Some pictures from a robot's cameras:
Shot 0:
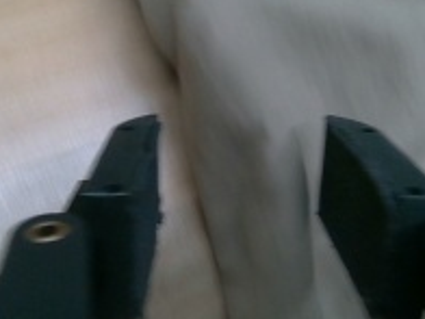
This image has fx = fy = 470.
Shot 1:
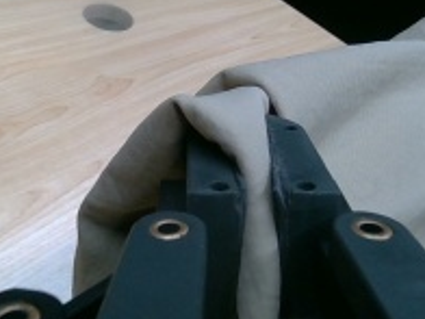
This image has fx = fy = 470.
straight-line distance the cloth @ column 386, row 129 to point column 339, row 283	3 inches
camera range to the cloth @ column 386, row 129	6 inches
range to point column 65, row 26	17 inches
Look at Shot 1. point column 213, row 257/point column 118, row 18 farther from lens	Point column 118, row 18
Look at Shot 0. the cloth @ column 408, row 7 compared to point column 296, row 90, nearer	Point column 296, row 90
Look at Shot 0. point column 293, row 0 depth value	6 inches
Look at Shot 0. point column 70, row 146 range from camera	5 inches
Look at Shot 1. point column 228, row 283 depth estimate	3 inches
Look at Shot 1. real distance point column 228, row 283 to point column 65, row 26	16 inches
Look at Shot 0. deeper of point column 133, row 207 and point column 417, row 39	Point column 417, row 39
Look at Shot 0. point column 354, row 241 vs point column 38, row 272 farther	Point column 354, row 241
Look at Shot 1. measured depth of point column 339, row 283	3 inches
